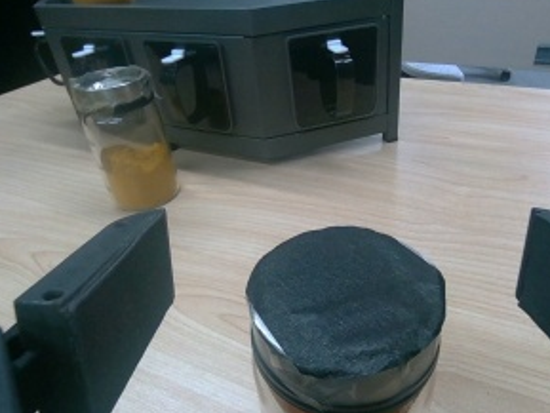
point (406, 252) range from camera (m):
0.143
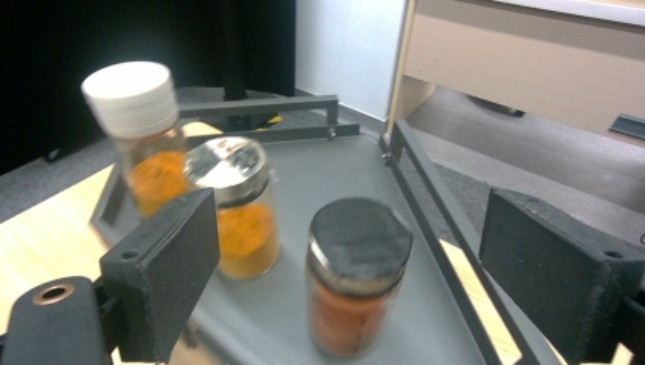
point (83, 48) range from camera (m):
1.327
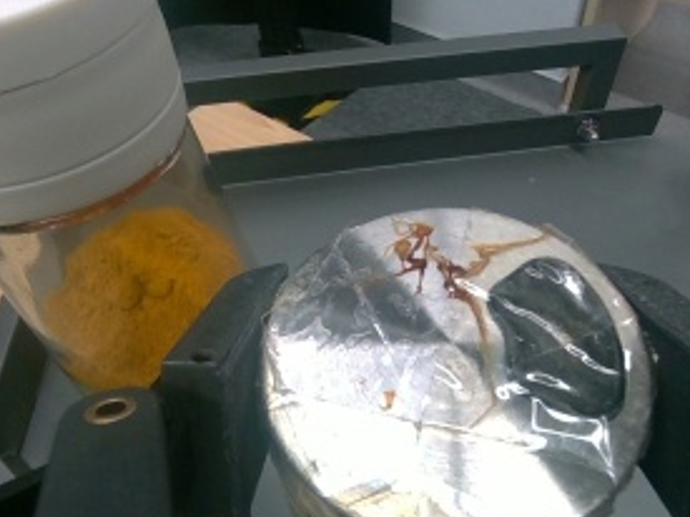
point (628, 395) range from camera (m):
0.068
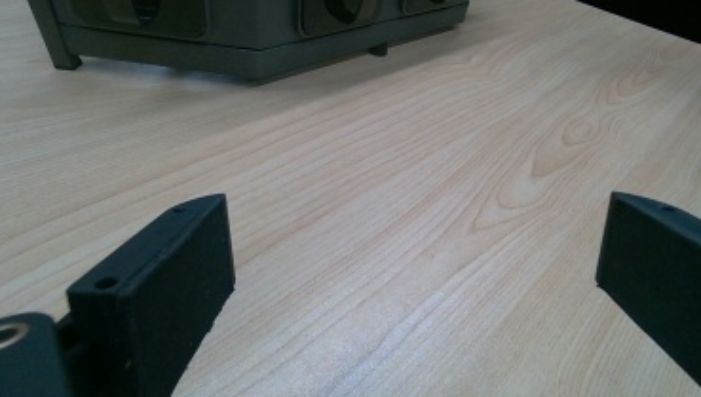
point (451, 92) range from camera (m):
0.290
